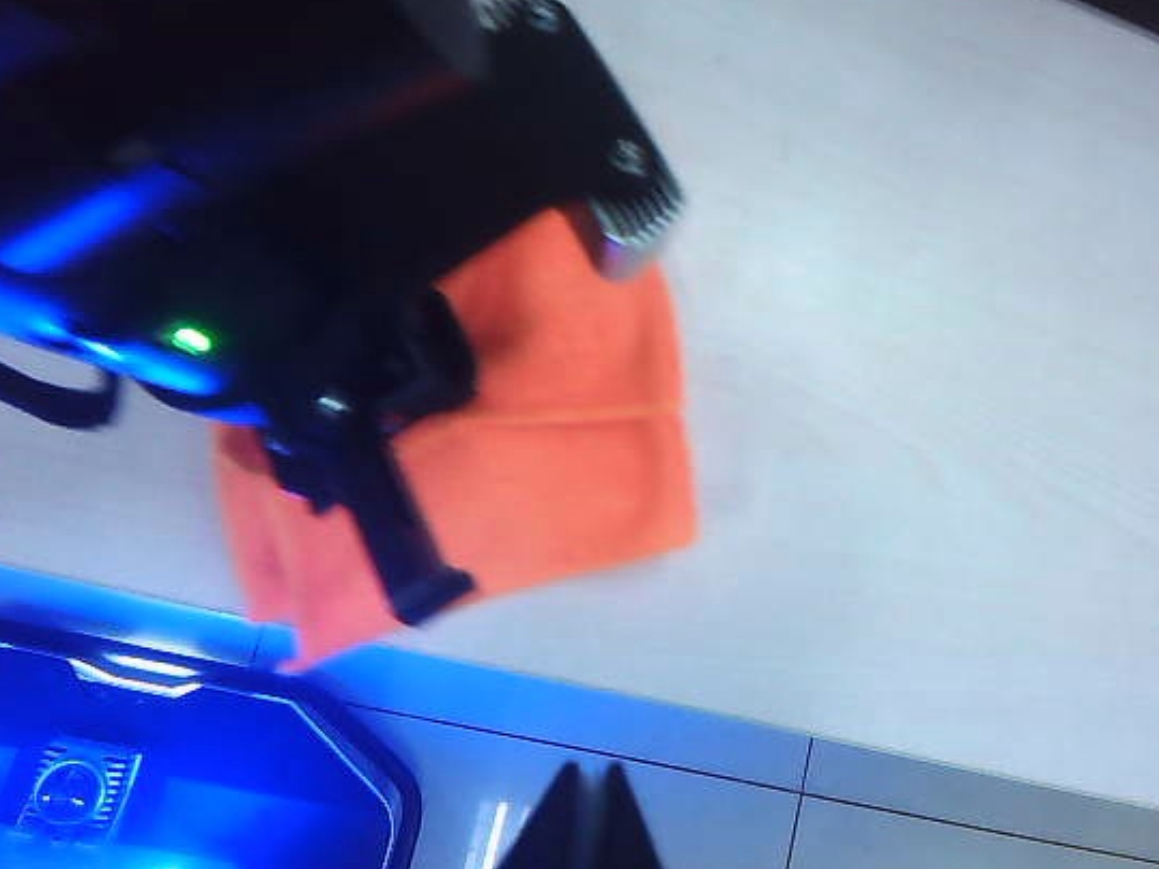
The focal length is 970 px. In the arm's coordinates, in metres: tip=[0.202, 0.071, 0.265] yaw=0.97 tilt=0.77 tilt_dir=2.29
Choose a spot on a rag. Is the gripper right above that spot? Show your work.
Rag: pixel (542, 465)
Going straight down, the gripper lands at: (487, 635)
Error right in the image ≈ 0.014 m
Error up in the image ≈ 0.057 m
Image right, in the arm's axes = (cos(yaw), sin(yaw)) = (cos(0.97), sin(0.97)) = (0.565, 0.825)
Image up, in the arm's axes = (-sin(yaw), cos(yaw)) = (-0.825, 0.565)
Move = error right × image right + error up × image up = 0.014 × (0.565, 0.825) + 0.057 × (-0.825, 0.565) = (-0.039, 0.044) m
Goal = tip + move = (0.202, 0.071) + (-0.039, 0.044) = (0.163, 0.115) m
Distance to move = √((-0.039)² + 0.044²) = 0.059 m
Lined up (within 0.02 m)? 0.059 ≥ 0.02, so no
